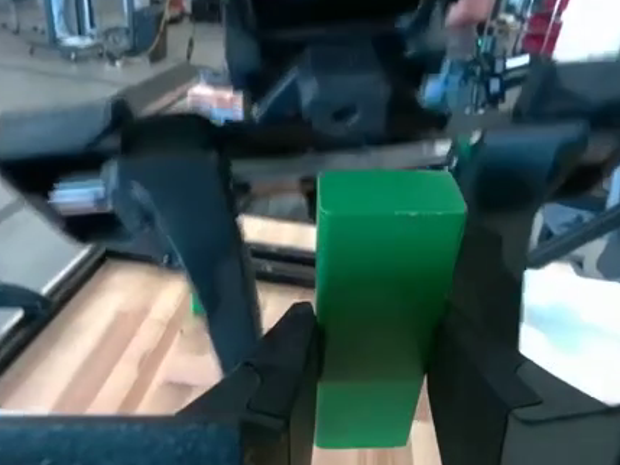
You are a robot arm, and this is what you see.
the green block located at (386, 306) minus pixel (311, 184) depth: -4.2 cm
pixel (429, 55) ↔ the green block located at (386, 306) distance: 8.4 cm
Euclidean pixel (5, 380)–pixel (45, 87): 446.3 cm
